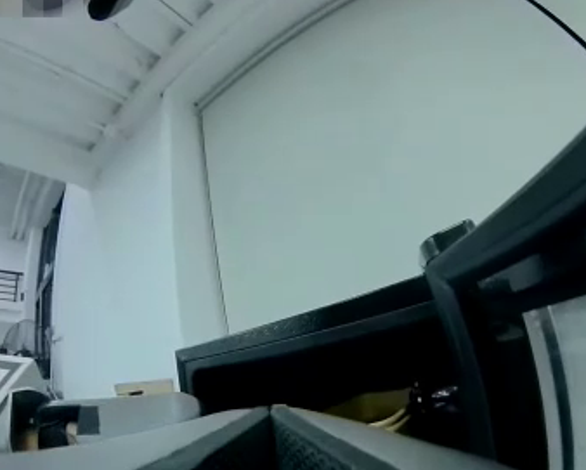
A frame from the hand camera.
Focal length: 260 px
| distance from camera to the spot at pixel 87,280 | 5ft |
| distance from camera to the spot at pixel 257,87 | 5ft |
| distance from camera to the spot at pixel 75,200 | 8ft |
| distance from camera to the spot at pixel 359,158 | 3ft |
| distance from camera to the spot at pixel 253,219 | 4ft |
| distance from camera to the spot at pixel 143,344 | 3ft |
| viewer distance to the spot at pixel 71,248 | 7ft |
